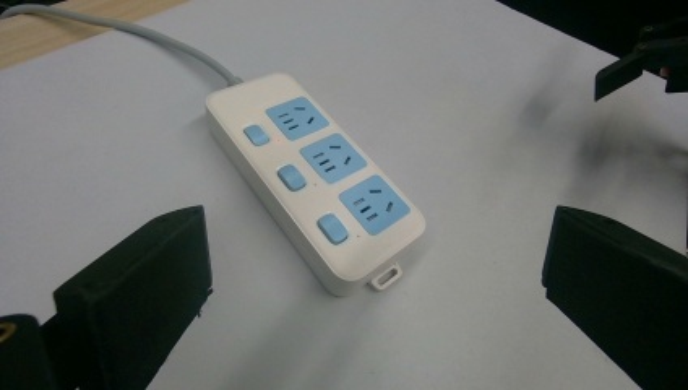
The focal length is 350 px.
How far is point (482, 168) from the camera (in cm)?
29.7
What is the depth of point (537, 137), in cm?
33.4
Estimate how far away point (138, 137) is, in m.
0.250
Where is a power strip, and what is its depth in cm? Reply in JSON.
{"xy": [349, 221], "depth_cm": 20.8}
